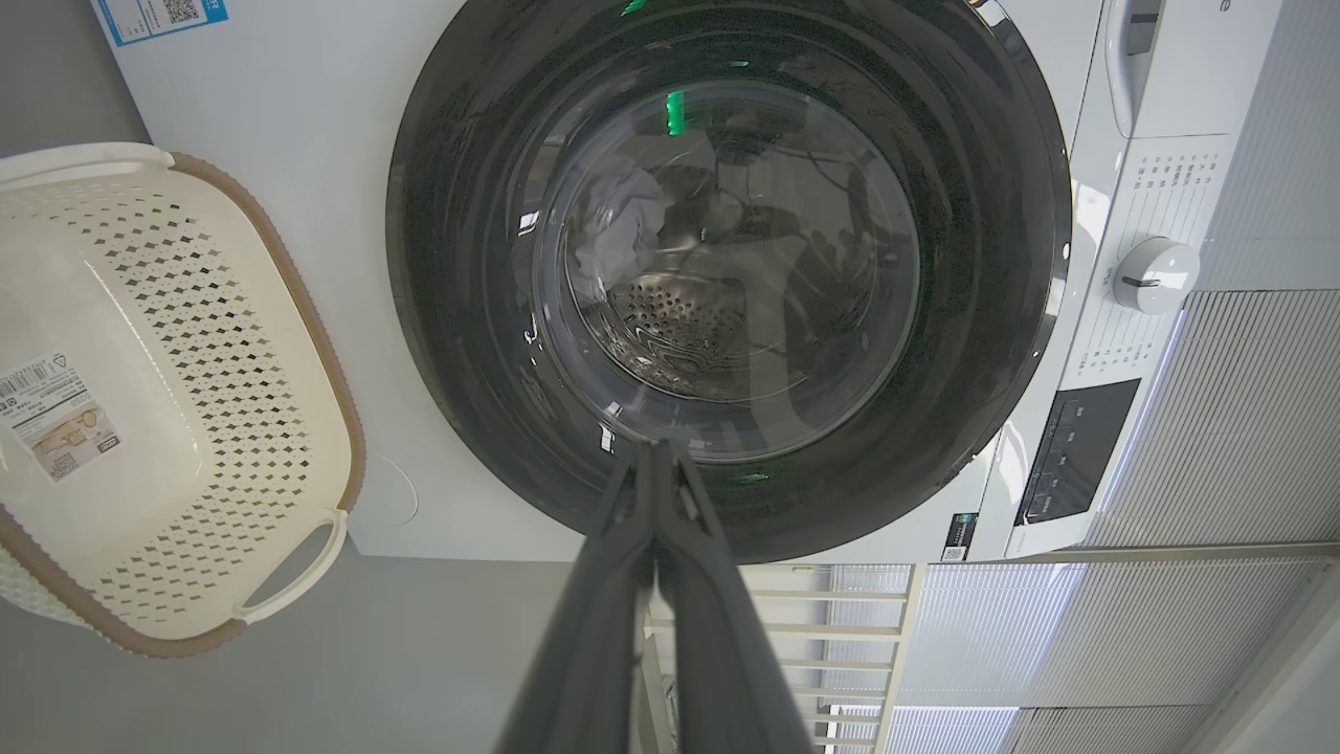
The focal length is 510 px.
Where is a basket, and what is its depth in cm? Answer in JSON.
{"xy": [183, 441], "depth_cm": 40.6}
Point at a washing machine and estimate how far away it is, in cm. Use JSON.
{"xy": [779, 231], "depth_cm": 39.1}
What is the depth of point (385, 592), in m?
0.646
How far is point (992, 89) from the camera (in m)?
0.272
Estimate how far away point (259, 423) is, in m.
0.424
